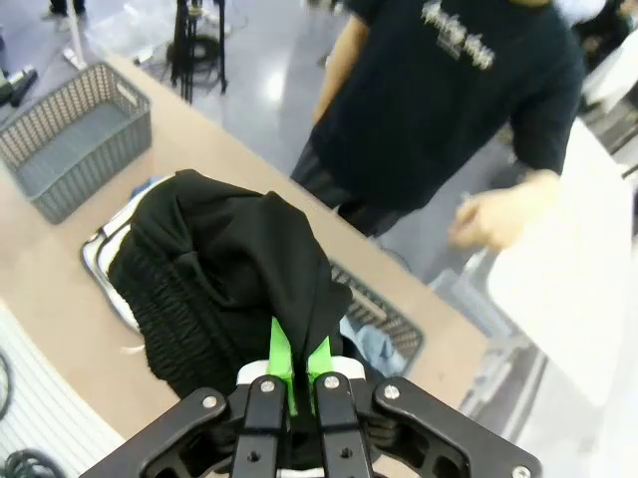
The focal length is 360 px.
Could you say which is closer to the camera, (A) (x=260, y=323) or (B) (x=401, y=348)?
(A) (x=260, y=323)

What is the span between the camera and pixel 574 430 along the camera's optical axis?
3.994 ft

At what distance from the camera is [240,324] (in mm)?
139

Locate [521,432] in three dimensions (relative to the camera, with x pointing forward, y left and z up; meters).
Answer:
(1.532, -1.071, -0.988)

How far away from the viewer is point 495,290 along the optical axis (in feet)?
2.631

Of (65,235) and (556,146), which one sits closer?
(556,146)

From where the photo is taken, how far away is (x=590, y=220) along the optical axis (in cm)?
105.1

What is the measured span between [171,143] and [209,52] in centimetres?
168.0

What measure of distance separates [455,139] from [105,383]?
2.507 ft

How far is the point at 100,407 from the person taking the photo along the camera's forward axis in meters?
0.495

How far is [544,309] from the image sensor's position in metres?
0.830

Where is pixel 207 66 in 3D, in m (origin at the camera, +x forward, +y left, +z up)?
(1.972, 0.687, 1.109)

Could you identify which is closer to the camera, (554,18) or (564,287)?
(554,18)

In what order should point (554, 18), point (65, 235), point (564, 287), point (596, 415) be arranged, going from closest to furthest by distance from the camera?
point (554, 18) → point (65, 235) → point (564, 287) → point (596, 415)

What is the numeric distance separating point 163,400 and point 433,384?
504 mm

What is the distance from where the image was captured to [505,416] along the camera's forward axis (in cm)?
161.4

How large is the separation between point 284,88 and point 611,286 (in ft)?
6.484

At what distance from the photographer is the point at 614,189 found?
1213 millimetres

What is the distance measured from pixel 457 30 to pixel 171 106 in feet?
2.051

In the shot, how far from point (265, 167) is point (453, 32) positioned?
460 millimetres

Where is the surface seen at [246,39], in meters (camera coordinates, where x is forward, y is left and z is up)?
(2.157, 0.495, 1.409)

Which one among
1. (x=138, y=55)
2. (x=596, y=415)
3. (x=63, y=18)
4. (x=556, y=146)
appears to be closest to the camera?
(x=556, y=146)

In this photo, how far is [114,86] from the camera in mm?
655
